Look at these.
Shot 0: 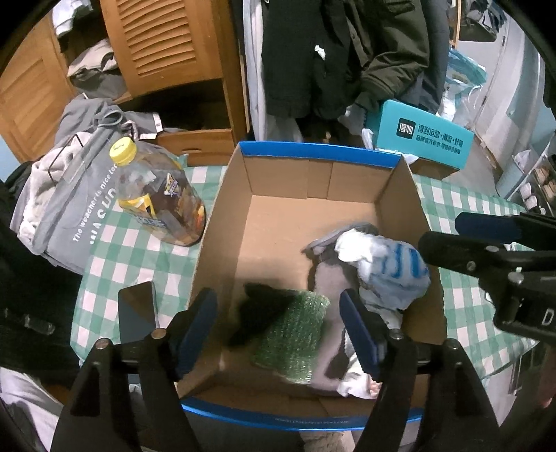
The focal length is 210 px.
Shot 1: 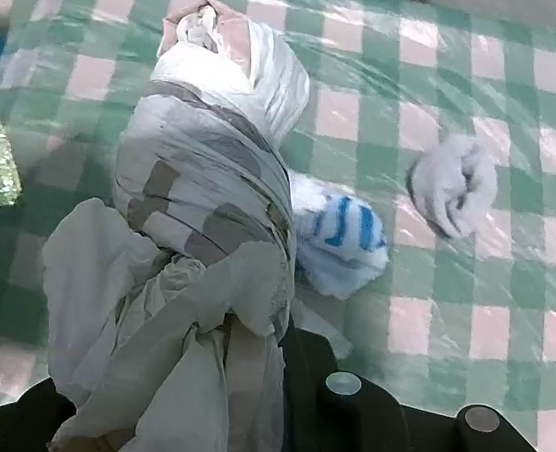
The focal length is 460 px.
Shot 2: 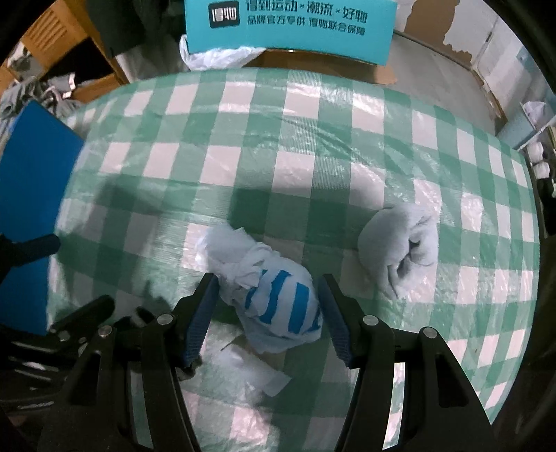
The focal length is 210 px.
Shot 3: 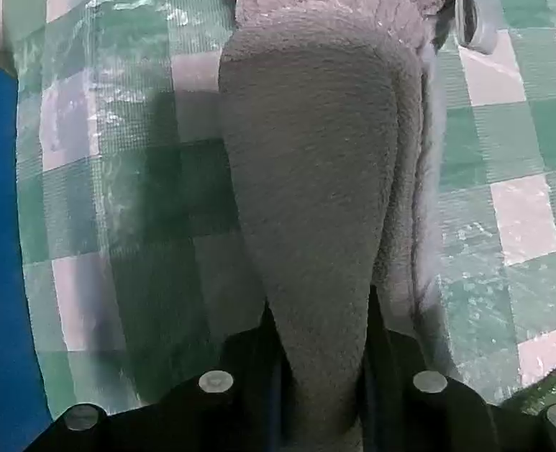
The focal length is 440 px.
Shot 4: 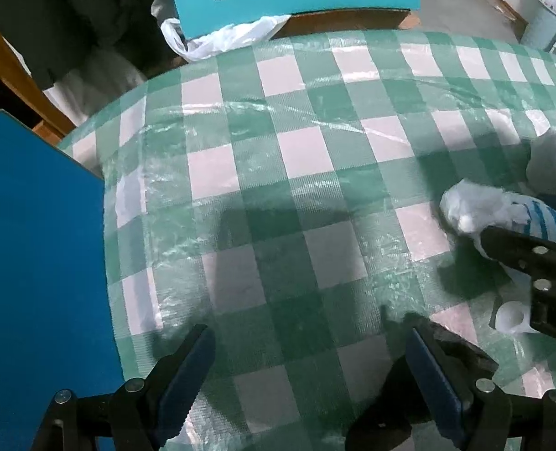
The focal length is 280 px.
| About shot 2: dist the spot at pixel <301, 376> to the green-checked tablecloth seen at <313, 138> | 19 cm |
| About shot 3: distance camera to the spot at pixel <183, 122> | 16 cm |
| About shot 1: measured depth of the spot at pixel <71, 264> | 8 cm |
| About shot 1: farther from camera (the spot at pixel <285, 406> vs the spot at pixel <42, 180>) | The spot at pixel <42, 180> |
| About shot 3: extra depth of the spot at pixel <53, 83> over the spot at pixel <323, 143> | 6 cm |
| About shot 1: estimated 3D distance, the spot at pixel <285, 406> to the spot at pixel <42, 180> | 26 cm |
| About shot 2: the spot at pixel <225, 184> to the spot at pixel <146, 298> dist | 11 cm |
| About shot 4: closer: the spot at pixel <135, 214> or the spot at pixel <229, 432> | The spot at pixel <229, 432> |
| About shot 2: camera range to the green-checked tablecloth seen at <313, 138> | 16 cm |
